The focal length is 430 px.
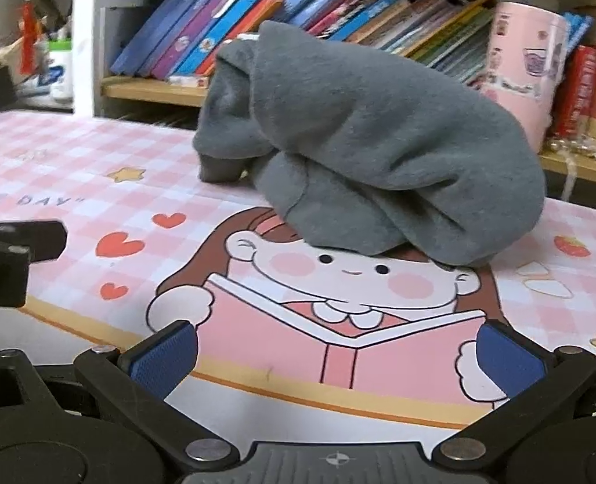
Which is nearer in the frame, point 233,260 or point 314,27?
point 233,260

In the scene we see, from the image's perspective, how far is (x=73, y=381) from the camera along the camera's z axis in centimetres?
7.9

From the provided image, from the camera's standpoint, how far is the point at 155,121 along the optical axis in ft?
1.854

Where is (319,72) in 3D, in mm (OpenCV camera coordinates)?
(11, -96, 234)

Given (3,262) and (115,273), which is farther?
(115,273)

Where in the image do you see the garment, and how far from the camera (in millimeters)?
(373,160), 254 millimeters

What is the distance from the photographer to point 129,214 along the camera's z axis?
12.08 inches

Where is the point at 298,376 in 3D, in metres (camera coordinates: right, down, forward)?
(0.000, 0.060, 0.189)

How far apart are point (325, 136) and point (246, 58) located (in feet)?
0.260

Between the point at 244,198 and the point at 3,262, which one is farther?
the point at 244,198

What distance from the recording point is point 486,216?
0.244 metres

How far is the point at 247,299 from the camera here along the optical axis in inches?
9.24

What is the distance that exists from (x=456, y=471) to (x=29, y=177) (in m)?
0.416

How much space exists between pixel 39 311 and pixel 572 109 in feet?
1.891

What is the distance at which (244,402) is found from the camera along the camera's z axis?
0.568 ft

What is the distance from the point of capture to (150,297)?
0.227 m

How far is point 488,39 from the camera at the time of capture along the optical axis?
1.454 feet

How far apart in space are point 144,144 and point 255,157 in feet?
0.598
